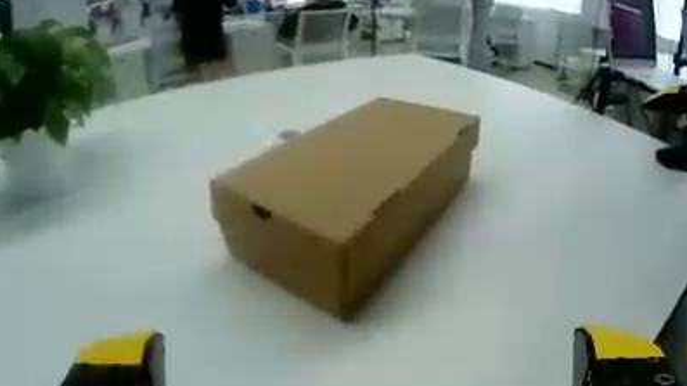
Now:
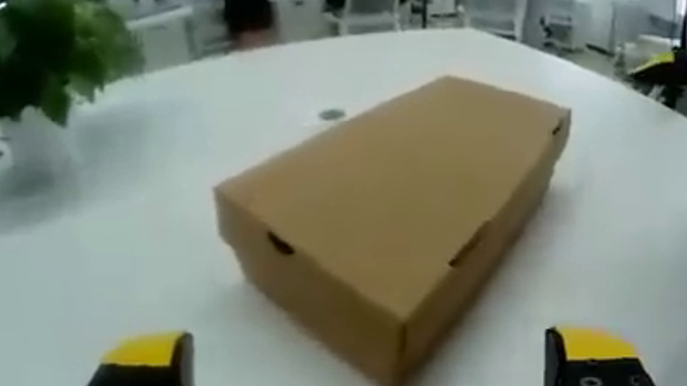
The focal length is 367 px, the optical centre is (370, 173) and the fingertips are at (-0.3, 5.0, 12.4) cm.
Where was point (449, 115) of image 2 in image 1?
[378, 126]
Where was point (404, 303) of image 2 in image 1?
[341, 231]
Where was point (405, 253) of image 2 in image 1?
[343, 209]
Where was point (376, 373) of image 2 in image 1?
[329, 306]
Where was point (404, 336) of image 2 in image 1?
[345, 262]
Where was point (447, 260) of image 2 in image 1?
[371, 210]
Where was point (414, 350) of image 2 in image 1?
[354, 280]
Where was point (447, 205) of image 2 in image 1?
[372, 181]
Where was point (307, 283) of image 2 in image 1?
[278, 238]
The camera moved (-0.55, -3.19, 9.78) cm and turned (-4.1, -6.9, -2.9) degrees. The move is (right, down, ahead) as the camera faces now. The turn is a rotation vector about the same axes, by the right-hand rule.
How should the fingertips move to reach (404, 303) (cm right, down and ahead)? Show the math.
Same point in image 1: (341, 231)
Lens distortion: small
Without the rotation = (341, 231) rotated by (4.1, 6.9, 2.9) degrees = (383, 204)
Disparity in y = 204 - 303 = -99 px
Pixels from centre = 204 - 173 = 31 px
Depth = (focal length · move down - pixels from centre · move ahead) / disparity = (367 · (-3.19) - 31 · 9.78) / (-99) = (-1170.73 - 303.18) / (-99) = -1473.91 / (-99) = 14.9 cm
Right of the camera ≈ 1.4 cm
Down from the camera ≈ 5.5 cm
From the fingertips = (right, down, depth) - fingertips = (1.4, 5.5, 14.9) - (-0.3, 5.0, 12.4) = (1.7, 0.5, 2.5) cm
Between the fingers? no
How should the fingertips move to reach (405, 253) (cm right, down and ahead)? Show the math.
Same point in image 1: (343, 209)
Lens distortion: small
Without the rotation = (343, 209) rotated by (4.1, 6.9, 2.9) degrees = (386, 182)
Disparity in y = 182 - 253 = -71 px
Pixels from centre = 182 - 173 = 9 px
Depth = (focal length · move down - pixels from centre · move ahead) / disparity = (367 · (-3.19) - 9 · 9.78) / (-71) = (-1170.73 - 88.02) / (-71) = -1258.75 / (-71) = 17.7 cm
Right of the camera = (x - centre x) · depth / focal length = (405 - 370) · 17.7 / 367 = 1.7 cm
Down from the camera = (y - centre y) · depth / focal length = (253 - 173) · 17.7 / 367 = 3.9 cm
From the fingertips = (right, down, depth) - fingertips = (1.7, 3.9, 17.7) - (-0.3, 5.0, 12.4) = (2.0, -1.1, 5.3) cm
Between the fingers? no
